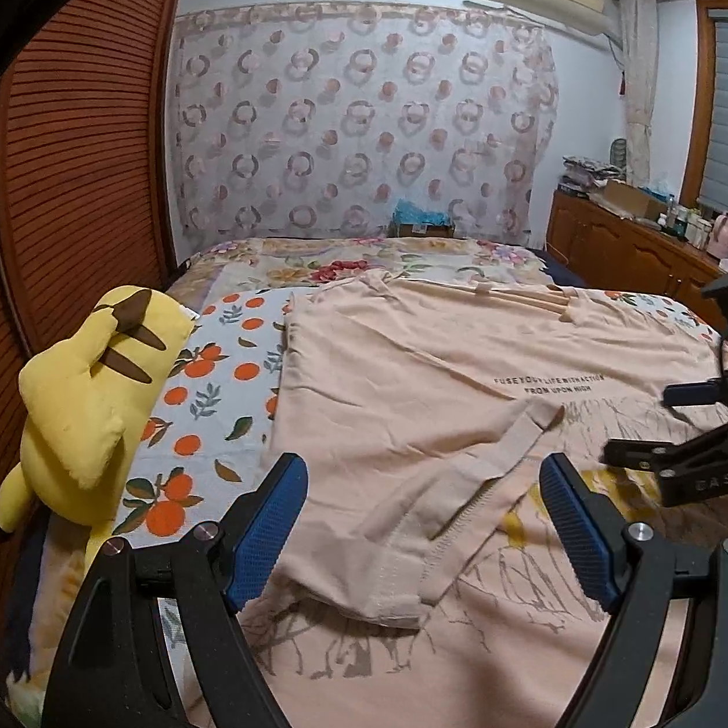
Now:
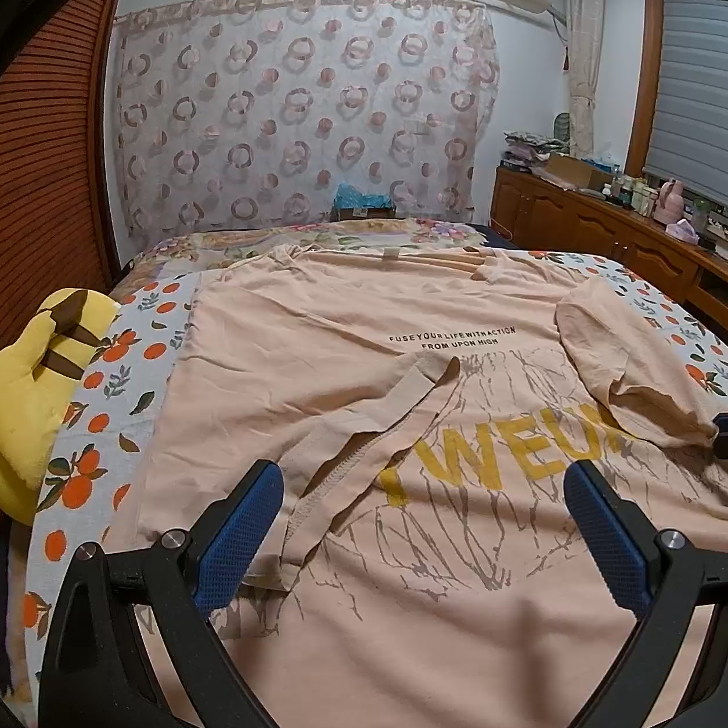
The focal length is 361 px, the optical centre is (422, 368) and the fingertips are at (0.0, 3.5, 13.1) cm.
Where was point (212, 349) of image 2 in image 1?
[321, 380]
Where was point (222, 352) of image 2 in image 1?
[331, 384]
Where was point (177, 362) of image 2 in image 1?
[282, 390]
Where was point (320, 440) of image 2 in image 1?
[452, 486]
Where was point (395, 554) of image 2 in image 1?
[517, 591]
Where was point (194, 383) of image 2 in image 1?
[307, 416]
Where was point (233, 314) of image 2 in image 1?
[338, 343]
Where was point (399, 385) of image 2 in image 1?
[512, 430]
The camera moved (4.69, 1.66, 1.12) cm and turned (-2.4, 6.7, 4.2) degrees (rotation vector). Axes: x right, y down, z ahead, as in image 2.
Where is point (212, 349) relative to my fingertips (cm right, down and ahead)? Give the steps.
In image 1: (321, 380)
Lens distortion: too large to triangulate
Depth ≈ 21.2 cm
Right of the camera ≈ -14.1 cm
Down from the camera ≈ -1.3 cm
From the fingertips = (right, down, depth) - fingertips = (-14.1, -1.3, 21.2) - (0.0, 3.5, 13.1) = (-14.1, -4.8, 8.1) cm
Between the fingers? no
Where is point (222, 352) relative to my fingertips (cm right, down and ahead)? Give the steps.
In image 1: (331, 384)
Lens distortion: too large to triangulate
Depth ≈ 21.3 cm
Right of the camera ≈ -13.4 cm
Down from the camera ≈ -1.1 cm
From the fingertips = (right, down, depth) - fingertips = (-13.4, -1.1, 21.3) - (0.0, 3.5, 13.1) = (-13.4, -4.6, 8.2) cm
Between the fingers? no
